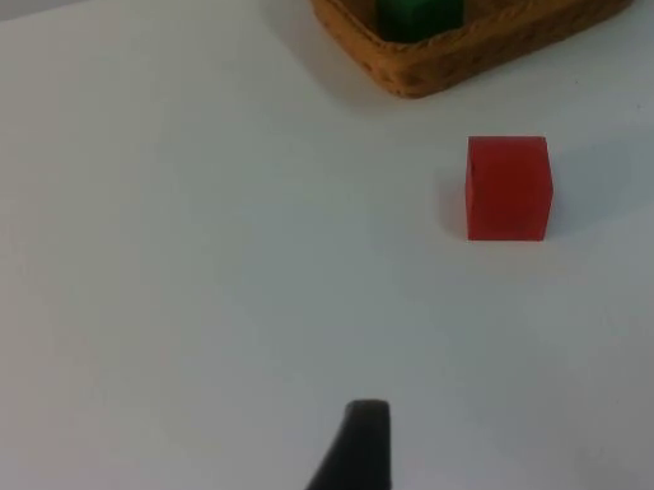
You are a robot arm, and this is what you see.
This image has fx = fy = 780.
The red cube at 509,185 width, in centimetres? 5.2
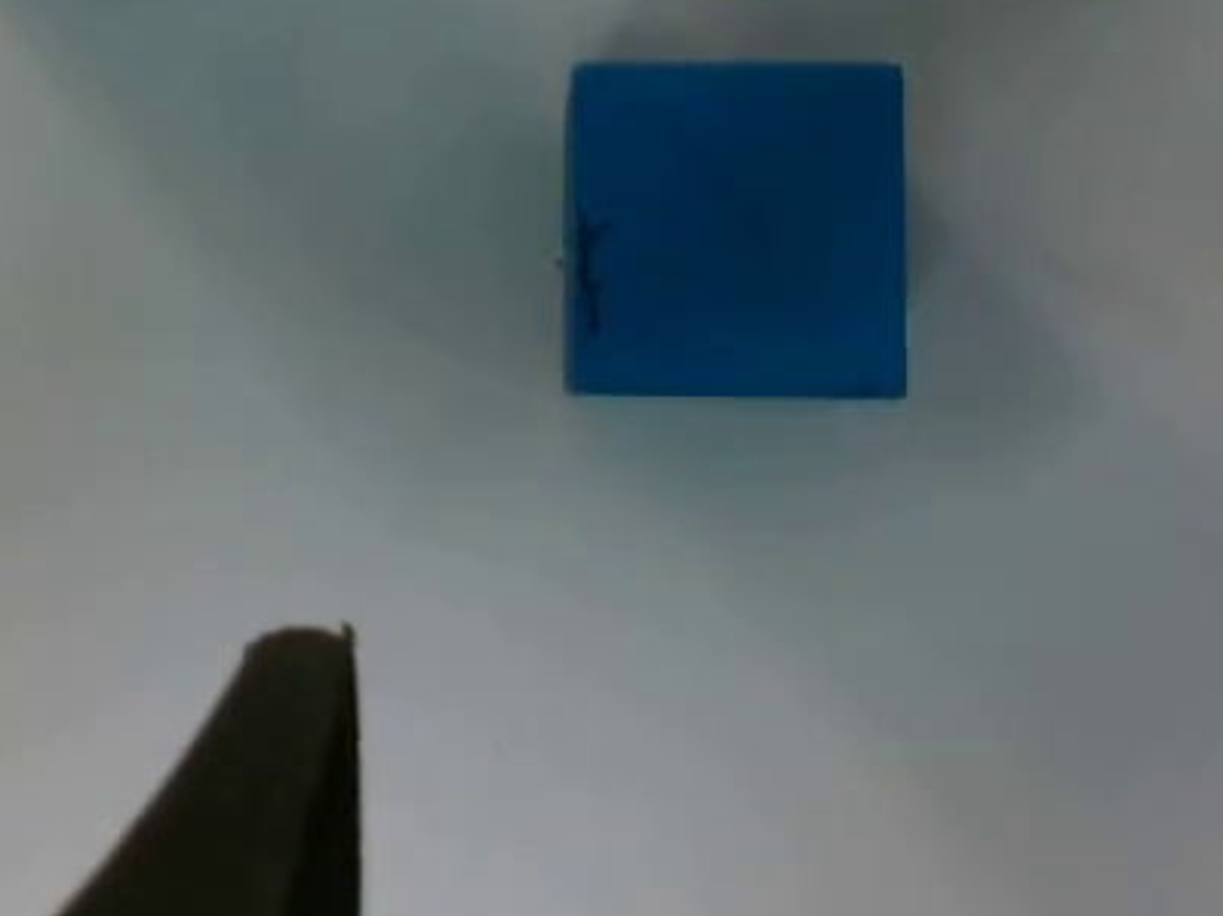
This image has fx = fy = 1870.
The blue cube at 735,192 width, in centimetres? 4.9
